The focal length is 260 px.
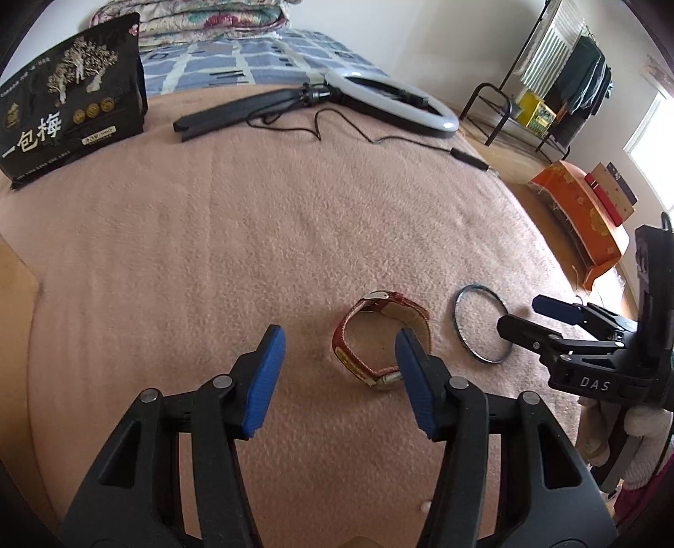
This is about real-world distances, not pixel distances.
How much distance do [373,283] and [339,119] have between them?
23.4 cm

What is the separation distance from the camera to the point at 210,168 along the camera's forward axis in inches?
7.67

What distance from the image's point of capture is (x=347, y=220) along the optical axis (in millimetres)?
199

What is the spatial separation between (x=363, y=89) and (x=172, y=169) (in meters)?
0.274

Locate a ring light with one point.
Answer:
(389, 98)

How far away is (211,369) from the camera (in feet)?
0.386

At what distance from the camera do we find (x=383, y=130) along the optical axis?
1.004 ft

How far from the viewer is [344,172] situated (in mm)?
233

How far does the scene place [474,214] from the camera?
0.257 m

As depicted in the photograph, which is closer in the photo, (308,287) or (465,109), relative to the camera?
(308,287)

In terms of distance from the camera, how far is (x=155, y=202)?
163mm

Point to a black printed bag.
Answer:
[70,120]

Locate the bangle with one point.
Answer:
[482, 322]

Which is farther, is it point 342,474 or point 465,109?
point 465,109

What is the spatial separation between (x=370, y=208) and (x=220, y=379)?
0.579ft

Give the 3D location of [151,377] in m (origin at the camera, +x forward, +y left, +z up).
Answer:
(0.104, 0.101, -0.060)

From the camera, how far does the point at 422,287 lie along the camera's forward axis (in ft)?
0.597

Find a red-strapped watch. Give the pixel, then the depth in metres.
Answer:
(381, 339), 0.153 metres

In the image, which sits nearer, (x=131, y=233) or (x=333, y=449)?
(x=333, y=449)

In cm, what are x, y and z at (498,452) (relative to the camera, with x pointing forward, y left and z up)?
(12.4, -11.6, -13.5)

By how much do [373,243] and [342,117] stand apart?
0.206 metres
